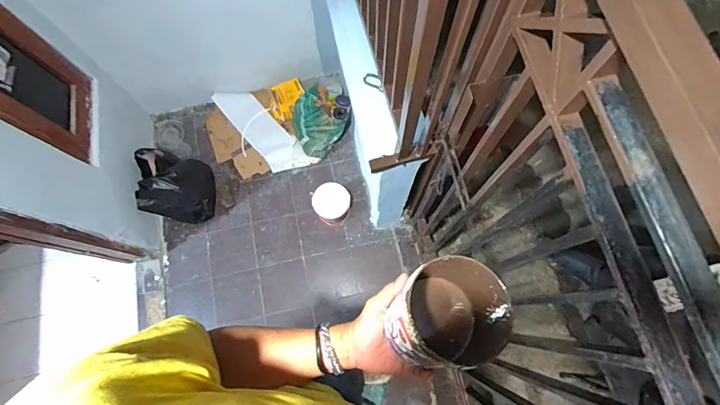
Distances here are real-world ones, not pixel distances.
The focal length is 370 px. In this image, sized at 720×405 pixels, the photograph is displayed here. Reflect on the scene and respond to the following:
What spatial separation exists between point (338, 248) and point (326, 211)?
0.709ft

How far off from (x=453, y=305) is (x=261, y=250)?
5.345ft

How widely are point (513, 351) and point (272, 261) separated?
4.434 ft

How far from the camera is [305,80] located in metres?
2.29

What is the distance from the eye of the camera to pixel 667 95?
1.079 ft

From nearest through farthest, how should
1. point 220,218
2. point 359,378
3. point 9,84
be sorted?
point 359,378 < point 9,84 < point 220,218

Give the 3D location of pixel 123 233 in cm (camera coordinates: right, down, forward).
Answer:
(-101.5, 13.2, 157.0)

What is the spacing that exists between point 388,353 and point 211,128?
75.89 inches

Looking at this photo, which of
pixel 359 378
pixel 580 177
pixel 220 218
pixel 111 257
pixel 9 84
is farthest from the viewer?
pixel 220 218

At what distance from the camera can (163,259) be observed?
5.958 ft

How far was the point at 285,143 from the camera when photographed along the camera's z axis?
205.9 centimetres

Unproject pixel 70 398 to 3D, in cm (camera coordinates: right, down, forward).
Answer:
(-17.3, 11.7, 21.8)

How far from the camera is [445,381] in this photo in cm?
176.3

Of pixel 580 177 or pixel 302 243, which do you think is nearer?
pixel 580 177

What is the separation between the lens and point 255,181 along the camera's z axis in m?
2.03

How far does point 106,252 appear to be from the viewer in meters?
1.53

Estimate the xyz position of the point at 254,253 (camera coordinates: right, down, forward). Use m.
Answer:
(-0.556, 0.270, 1.921)

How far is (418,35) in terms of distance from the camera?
0.64m

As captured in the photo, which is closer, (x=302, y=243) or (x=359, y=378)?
(x=359, y=378)

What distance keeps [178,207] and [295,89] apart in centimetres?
91.9

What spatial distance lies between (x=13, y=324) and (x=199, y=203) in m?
1.02

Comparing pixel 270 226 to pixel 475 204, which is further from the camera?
pixel 270 226

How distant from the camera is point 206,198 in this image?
1.88 meters
